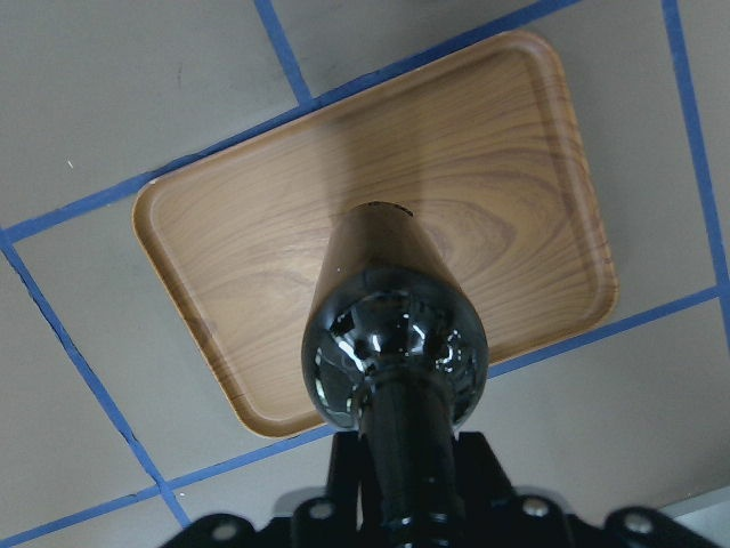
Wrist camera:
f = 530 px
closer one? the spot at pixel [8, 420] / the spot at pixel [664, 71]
spot at pixel [664, 71]
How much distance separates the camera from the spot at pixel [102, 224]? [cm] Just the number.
38.1
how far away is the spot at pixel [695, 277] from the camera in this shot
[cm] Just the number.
40.4
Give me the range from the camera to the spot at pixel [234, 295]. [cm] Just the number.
39.9
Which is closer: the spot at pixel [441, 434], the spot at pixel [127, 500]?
spot at pixel [441, 434]
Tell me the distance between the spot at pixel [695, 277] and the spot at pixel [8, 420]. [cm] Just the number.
55.8
